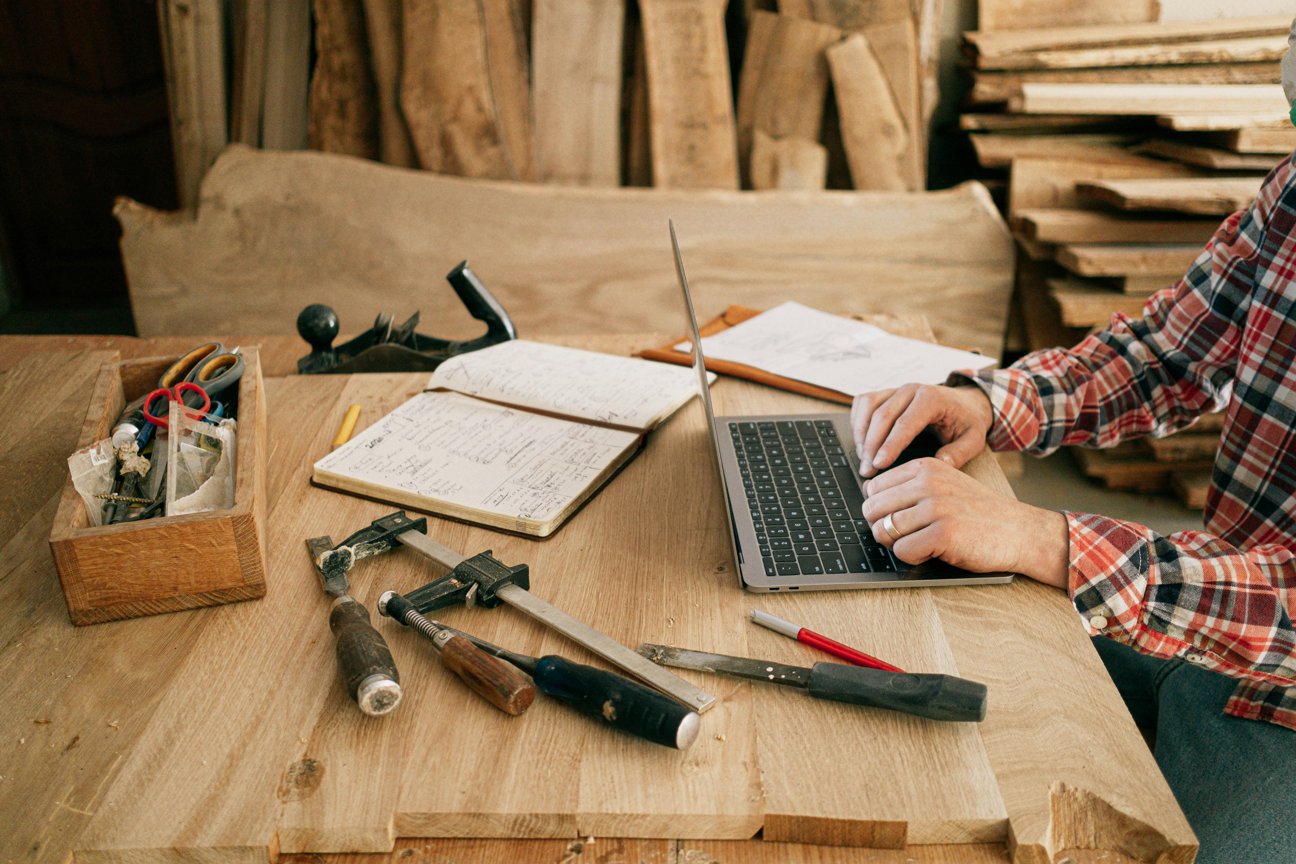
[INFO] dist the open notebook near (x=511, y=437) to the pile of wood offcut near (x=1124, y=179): 1.4 m.
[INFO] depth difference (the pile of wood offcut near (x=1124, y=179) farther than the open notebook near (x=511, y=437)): 1.0 m.
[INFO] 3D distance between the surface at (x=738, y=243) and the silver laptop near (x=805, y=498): 1.1 m.
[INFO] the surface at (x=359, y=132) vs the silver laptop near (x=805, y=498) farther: The surface at (x=359, y=132).
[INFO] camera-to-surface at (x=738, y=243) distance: 2.0 m.
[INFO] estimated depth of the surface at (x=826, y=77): 2.0 m.
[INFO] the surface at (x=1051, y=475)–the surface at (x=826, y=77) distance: 0.9 m.
